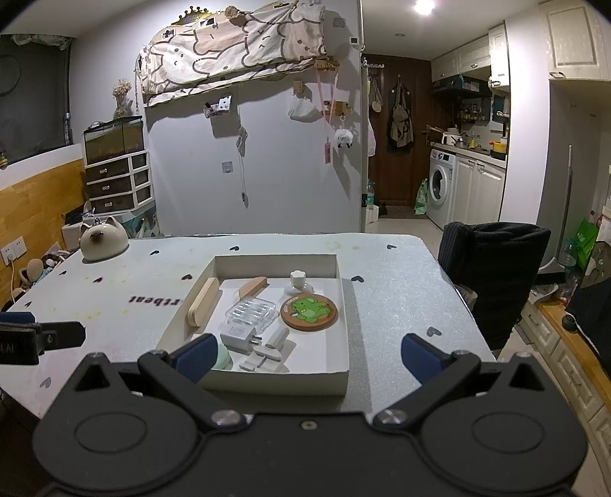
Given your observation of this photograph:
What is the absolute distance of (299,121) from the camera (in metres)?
1.219

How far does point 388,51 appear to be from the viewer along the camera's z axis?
2435mm

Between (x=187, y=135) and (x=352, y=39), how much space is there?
3.113ft

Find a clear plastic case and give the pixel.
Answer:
(251,312)

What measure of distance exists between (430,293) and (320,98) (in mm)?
1046

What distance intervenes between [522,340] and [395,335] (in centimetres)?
150.5

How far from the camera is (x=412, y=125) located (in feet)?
9.831

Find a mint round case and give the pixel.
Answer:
[222,358]

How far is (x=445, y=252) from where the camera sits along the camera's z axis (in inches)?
25.83

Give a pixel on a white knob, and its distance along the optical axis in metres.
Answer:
[299,282], 0.553 metres

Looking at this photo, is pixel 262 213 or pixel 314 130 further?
pixel 262 213

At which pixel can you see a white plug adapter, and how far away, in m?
[241,337], 0.417 m

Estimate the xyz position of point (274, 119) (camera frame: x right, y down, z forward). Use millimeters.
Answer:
(-181, -691, 1220)

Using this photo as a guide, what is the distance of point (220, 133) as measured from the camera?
1.259 m

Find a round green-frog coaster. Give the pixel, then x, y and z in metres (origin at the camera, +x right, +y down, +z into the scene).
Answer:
(309,311), at (-0.005, 0.081, 0.500)

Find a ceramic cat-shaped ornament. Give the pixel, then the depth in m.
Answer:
(103, 237), 0.715 m

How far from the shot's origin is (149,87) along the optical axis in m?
1.072

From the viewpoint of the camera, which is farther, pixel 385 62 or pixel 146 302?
pixel 385 62

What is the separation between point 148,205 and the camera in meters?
1.368

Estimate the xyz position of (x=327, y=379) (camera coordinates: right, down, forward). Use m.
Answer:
(0.018, 0.139, 0.328)

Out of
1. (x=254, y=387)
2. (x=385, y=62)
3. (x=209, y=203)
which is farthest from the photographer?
(x=385, y=62)

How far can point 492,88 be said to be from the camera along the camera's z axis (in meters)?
1.540

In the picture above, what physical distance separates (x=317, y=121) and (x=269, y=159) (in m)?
0.300
